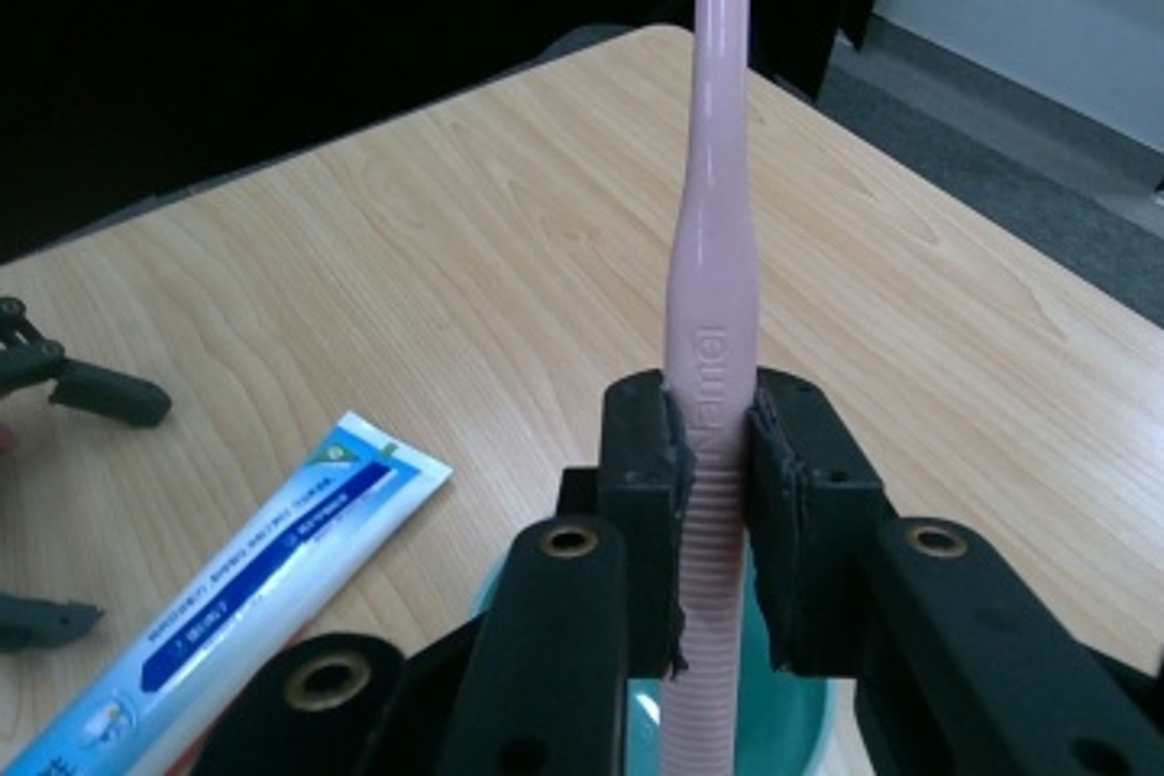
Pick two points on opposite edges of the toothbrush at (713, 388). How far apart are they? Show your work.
Physical size ≈ 1.2 cm
Endpoints: (666, 386), (756, 390)
Apparent size = √((756 − 666)² + (390 − 386)²) = 90 px
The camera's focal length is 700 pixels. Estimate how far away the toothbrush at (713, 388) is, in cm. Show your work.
Depth = focal length × physical size ÷ apparent size = 700 × 1.2 ÷ 90 = 9.3 cm
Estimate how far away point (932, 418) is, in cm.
32.1
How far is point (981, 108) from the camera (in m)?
1.455
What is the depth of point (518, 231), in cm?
39.7
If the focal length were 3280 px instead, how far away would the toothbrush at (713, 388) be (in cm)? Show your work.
Depth = focal length × physical size ÷ apparent size = 3280 × 1.2 ÷ 90 = 43.7 cm
